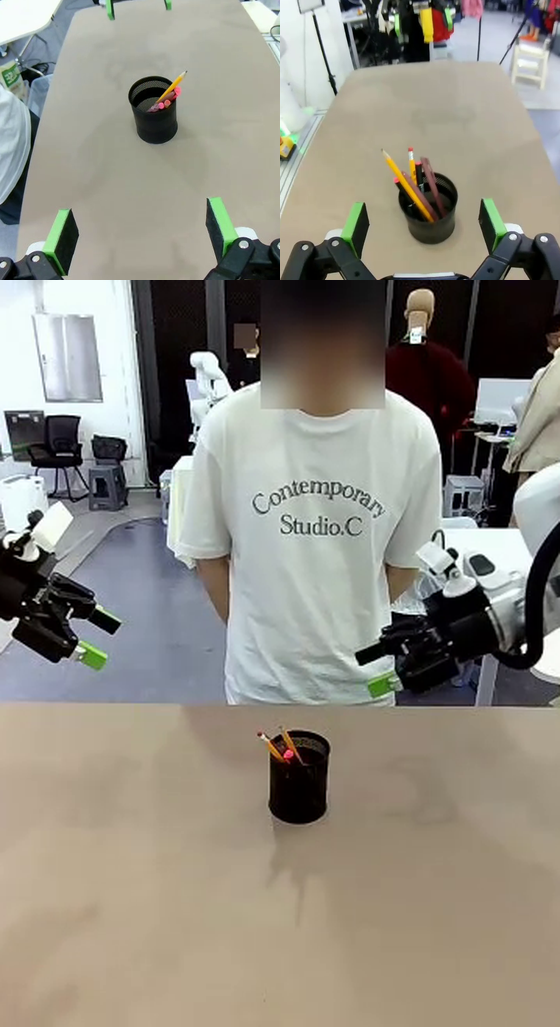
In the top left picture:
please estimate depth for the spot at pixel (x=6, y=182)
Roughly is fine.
567 mm
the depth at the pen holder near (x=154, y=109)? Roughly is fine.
378 mm
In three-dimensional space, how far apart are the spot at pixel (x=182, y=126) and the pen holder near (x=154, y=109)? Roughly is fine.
118 mm
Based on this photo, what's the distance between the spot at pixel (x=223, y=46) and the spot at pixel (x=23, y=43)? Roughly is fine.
2801 mm
